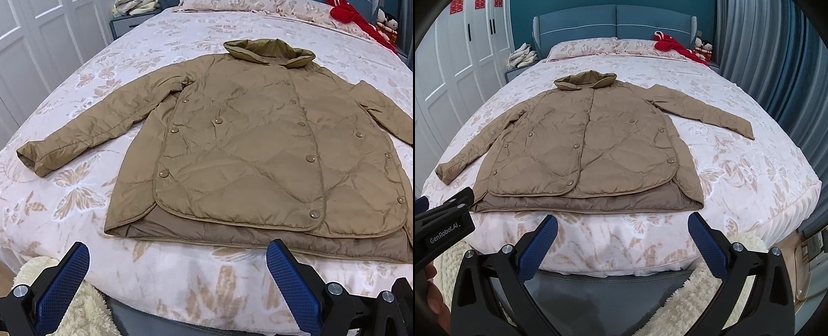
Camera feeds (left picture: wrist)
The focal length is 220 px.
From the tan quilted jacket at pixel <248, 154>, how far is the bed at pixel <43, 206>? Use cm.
33.8 cm
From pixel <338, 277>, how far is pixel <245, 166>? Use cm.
19.5 cm
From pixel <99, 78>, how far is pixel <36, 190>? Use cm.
41.9 cm
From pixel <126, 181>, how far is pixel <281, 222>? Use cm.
21.6 cm
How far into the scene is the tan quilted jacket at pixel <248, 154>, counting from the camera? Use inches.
12.2 in
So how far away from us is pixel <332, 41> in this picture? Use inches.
33.5 in
